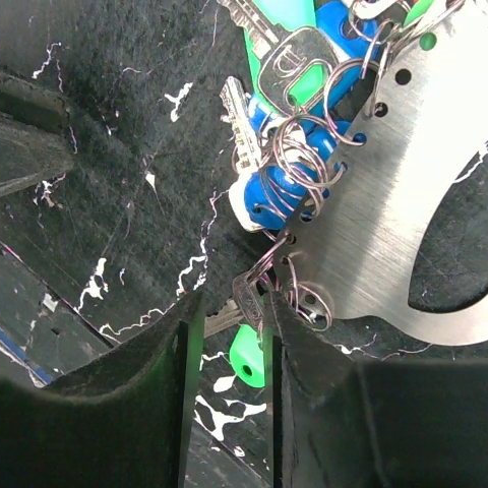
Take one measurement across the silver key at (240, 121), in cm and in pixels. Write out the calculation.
Physical size ≈ 3.2 cm
Edge pixels: (231, 76), (250, 172)
Size in pixels = sqrt((250 - 231)^2 + (172 - 76)^2) = 98 px
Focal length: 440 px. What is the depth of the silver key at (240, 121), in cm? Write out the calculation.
Depth = focal length * physical size / size in pixels = 440 * 3.2 / 98 = 14.4 cm
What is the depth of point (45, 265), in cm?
22.8
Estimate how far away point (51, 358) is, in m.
0.263
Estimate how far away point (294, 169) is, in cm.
14.3
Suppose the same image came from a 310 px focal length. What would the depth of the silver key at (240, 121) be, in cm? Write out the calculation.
Depth = focal length * physical size / size in pixels = 310 * 3.2 / 98 = 10.1 cm
